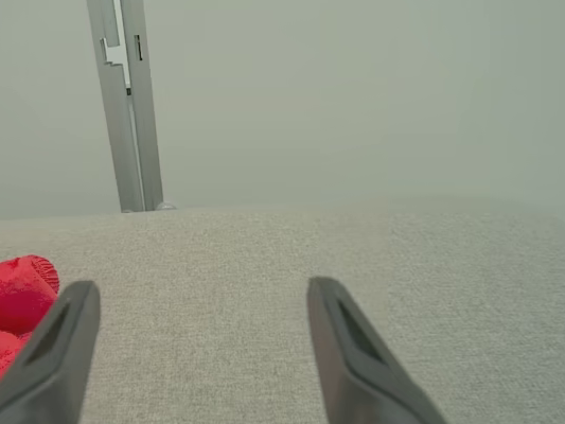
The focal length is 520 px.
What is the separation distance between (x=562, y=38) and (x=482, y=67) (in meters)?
0.114

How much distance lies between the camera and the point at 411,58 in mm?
826

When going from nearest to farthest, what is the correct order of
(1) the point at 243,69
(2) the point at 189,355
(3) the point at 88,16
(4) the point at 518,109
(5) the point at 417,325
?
(2) the point at 189,355 → (5) the point at 417,325 → (3) the point at 88,16 → (1) the point at 243,69 → (4) the point at 518,109

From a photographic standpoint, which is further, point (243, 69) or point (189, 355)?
point (243, 69)

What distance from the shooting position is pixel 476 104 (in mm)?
868

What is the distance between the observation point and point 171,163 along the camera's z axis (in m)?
0.833

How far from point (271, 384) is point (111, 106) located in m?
0.609

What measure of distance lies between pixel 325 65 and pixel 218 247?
0.462m

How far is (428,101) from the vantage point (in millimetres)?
855

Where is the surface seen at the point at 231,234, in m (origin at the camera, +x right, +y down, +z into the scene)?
(-0.044, 0.020, 0.461)

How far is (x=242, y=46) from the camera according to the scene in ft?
2.559

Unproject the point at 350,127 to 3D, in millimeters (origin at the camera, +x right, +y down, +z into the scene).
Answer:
(102, -128, 853)

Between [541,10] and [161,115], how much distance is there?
1.833 ft

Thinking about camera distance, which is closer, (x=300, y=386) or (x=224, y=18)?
(x=300, y=386)

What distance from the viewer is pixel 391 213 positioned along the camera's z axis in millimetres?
510

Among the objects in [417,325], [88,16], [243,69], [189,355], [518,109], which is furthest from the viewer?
[518,109]

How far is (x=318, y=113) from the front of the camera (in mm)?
837

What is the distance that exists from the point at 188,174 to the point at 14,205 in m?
0.293

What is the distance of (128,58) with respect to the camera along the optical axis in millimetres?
762

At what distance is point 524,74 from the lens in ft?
2.822

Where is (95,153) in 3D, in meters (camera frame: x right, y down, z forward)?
(-0.291, -0.094, 0.797)

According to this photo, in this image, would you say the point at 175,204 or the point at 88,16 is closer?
the point at 88,16

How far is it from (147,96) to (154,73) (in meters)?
0.036
